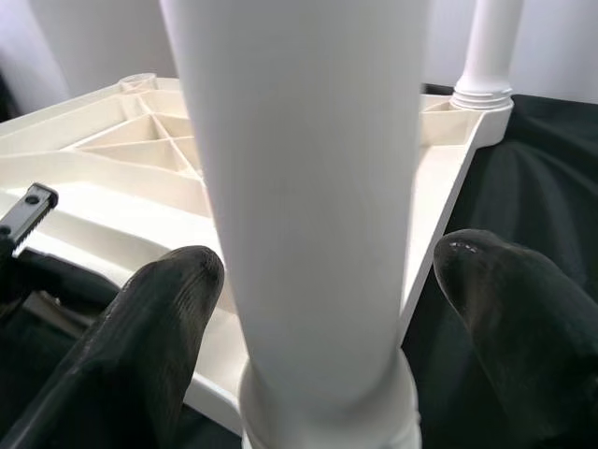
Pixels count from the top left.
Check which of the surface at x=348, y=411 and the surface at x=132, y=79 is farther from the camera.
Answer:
The surface at x=132, y=79.
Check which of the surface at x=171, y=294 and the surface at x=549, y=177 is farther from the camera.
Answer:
The surface at x=549, y=177.
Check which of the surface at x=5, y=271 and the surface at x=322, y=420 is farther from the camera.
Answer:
The surface at x=5, y=271.
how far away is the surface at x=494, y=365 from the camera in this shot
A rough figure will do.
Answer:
73 mm.
